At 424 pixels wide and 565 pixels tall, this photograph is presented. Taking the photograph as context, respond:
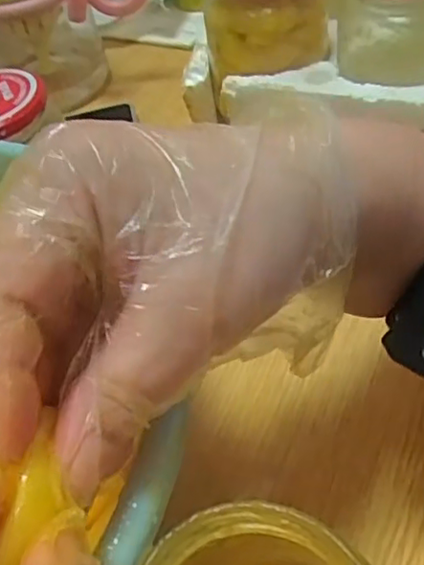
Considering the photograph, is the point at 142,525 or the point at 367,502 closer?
the point at 142,525

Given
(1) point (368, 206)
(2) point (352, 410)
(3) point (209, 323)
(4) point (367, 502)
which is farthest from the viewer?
(2) point (352, 410)

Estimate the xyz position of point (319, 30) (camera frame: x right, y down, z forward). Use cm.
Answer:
(7.1, -16.9, 42.3)

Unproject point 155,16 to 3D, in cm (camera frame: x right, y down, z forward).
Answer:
(-6.0, -28.2, 66.0)

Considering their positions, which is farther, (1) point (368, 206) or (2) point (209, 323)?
(1) point (368, 206)

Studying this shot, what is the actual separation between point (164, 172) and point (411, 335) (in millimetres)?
104

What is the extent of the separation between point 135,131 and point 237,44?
29.1 centimetres

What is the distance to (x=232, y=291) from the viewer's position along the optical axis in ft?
0.520

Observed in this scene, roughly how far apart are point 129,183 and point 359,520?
0.688ft

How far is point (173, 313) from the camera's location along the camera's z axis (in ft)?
0.506

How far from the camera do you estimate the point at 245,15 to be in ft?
1.323

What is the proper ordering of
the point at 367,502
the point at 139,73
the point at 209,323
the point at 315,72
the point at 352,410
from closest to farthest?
the point at 209,323, the point at 367,502, the point at 352,410, the point at 315,72, the point at 139,73

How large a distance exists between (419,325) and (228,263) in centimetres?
8.4

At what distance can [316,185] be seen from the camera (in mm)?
180

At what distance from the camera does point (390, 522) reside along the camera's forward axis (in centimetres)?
28.7

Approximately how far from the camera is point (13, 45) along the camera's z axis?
587 millimetres

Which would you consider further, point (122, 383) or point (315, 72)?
point (315, 72)

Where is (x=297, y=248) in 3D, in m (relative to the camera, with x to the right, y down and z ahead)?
(0.024, -0.010, 0.178)

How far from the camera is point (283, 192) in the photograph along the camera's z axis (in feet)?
0.567

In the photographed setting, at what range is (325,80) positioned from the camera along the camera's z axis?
1.316ft

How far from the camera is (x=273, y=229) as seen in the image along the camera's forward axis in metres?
0.171

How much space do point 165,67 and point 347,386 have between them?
42.7cm

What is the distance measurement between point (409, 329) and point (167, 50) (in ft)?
1.678
